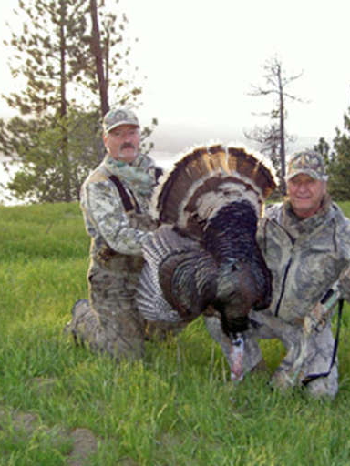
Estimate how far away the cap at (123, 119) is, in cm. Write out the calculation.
Opposite edges: (102, 123), (137, 115)
True size: about 17.4 cm
Size in pixels = sqrt((137 - 102)^2 + (123 - 115)^2) = 36 px
Focal length: about 700 px
Distance = focal length * true size / size in pixels = 700 * 17.4 / 36 = 338.3 cm
